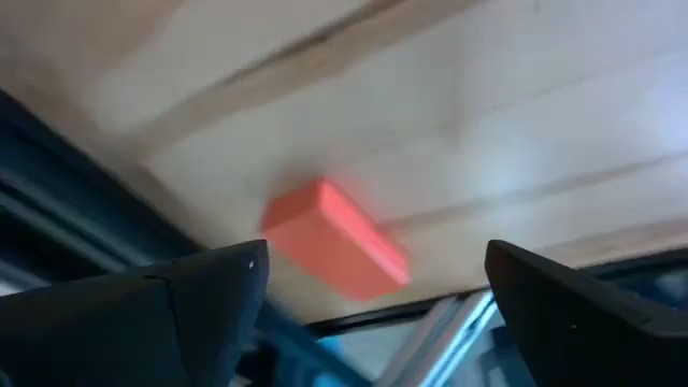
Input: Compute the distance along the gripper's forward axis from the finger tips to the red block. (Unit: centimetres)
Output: ~3.2 centimeters.
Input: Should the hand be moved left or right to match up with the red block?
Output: Left.
